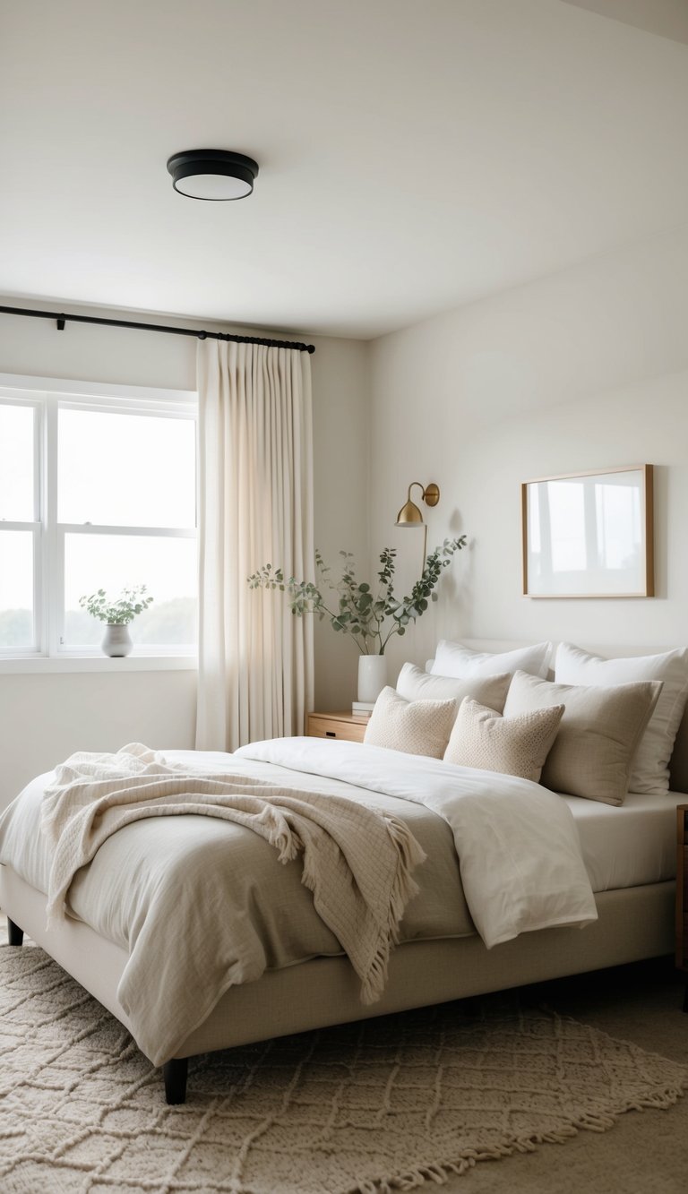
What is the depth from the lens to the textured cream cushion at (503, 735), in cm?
362.7
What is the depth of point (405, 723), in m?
4.180
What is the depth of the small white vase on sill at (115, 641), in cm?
542.6
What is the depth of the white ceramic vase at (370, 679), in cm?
554.7
